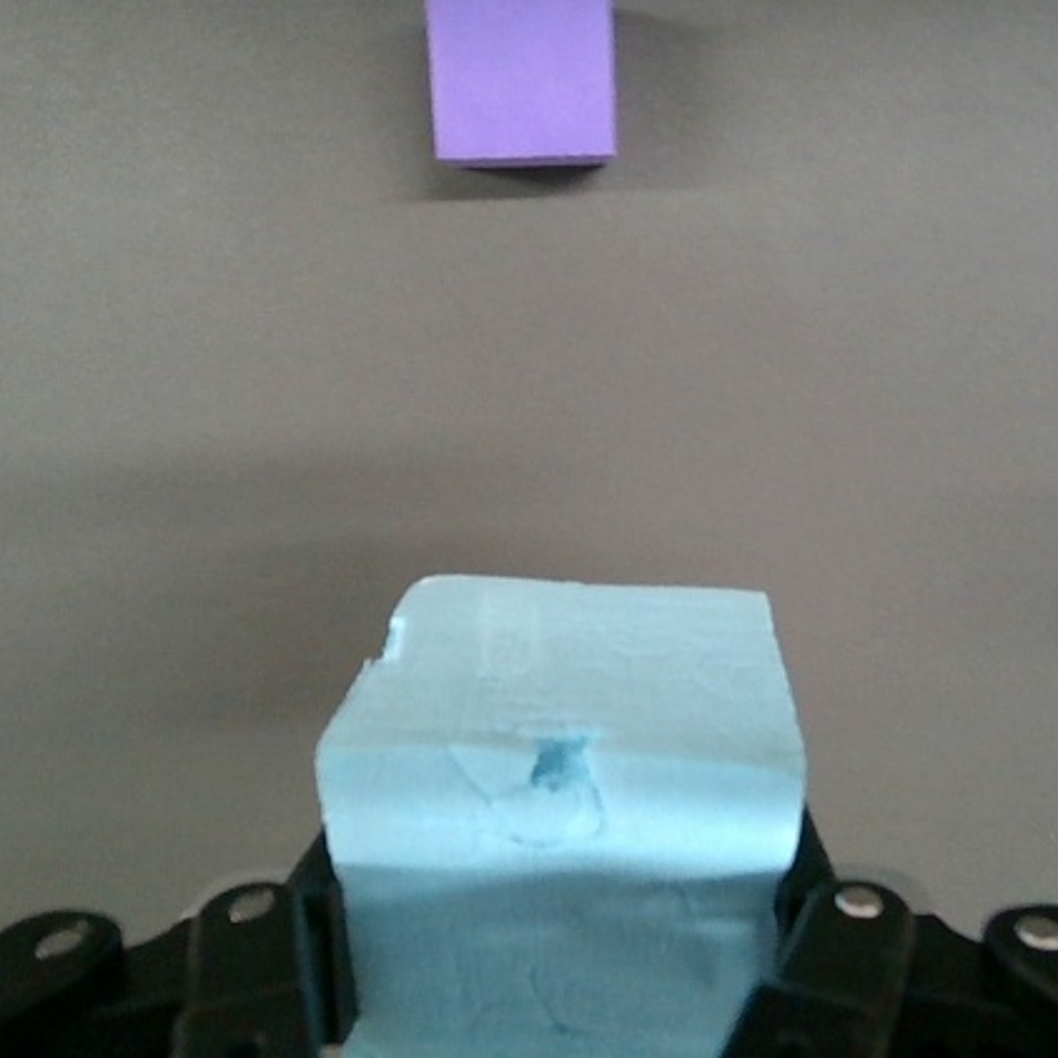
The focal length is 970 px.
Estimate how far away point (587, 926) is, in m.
0.132
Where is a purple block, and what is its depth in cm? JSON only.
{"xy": [522, 41], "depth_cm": 32.5}
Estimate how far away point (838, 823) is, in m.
0.473
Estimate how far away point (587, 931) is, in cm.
13.2
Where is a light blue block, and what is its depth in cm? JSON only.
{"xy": [560, 768], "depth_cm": 12.7}
